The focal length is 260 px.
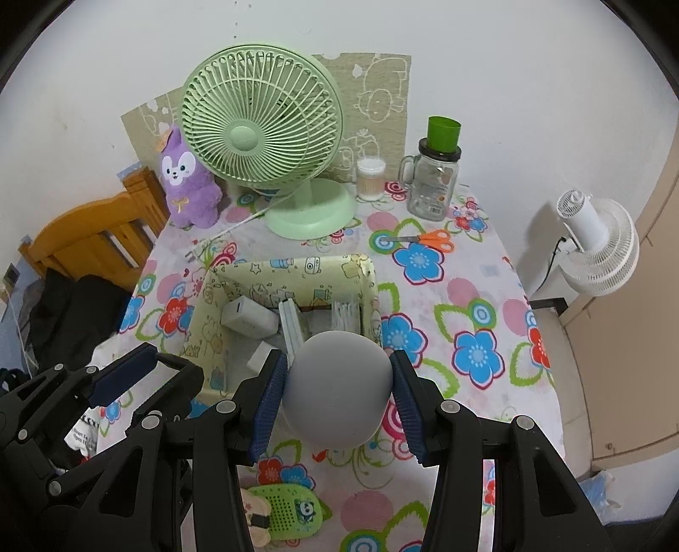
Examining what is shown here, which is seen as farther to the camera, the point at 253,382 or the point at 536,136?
the point at 536,136

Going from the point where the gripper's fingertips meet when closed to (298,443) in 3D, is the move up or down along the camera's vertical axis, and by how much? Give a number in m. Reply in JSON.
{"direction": "down", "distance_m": 0.138}

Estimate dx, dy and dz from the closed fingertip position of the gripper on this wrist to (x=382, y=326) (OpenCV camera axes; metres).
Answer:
(0.058, 0.011, 0.209)

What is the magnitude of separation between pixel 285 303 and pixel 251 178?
0.171m

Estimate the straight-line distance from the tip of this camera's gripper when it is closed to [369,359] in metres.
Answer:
0.026

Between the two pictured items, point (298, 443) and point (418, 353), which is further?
point (418, 353)

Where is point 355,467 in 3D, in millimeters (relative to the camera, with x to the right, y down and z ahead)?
(20, 195, 241)

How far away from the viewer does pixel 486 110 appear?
0.375m

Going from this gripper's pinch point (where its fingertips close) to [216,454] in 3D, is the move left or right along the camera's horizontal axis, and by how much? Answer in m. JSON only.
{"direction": "left", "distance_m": 0.034}

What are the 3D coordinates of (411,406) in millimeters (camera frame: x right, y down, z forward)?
(25, 39, 81)

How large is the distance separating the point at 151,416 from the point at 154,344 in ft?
1.185

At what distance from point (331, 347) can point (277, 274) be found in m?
0.197

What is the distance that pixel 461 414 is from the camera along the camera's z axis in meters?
0.070

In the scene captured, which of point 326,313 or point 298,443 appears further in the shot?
point 326,313

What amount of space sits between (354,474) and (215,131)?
0.420 metres

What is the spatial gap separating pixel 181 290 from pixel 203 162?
0.218 meters

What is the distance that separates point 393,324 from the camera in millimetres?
339

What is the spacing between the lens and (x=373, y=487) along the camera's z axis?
0.739 feet

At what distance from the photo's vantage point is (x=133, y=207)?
0.473m

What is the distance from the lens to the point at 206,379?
0.249 meters

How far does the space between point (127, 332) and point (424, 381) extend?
1.597 feet

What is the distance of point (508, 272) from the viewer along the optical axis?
0.375 m

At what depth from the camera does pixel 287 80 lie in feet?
0.637

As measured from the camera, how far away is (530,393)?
0.261m

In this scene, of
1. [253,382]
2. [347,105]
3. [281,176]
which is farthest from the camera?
[347,105]

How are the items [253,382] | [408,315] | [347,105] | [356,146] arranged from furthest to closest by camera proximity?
[356,146] → [347,105] → [408,315] → [253,382]

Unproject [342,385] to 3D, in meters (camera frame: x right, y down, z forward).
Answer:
(0.002, 0.039, 0.104)
